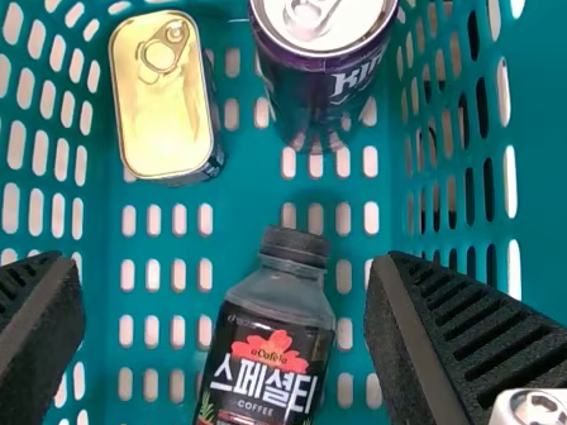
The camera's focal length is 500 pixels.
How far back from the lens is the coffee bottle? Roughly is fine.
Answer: 25 cm
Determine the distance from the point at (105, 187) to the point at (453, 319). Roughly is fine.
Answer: 29 cm
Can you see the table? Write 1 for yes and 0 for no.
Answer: 0
